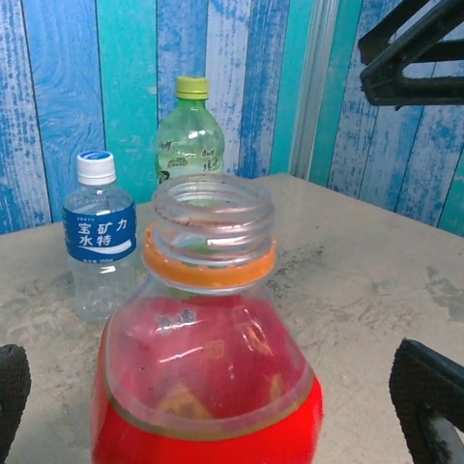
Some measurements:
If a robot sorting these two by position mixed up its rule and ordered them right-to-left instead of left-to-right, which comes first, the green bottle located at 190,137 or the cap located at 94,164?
the green bottle
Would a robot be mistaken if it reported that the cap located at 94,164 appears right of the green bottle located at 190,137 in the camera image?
yes
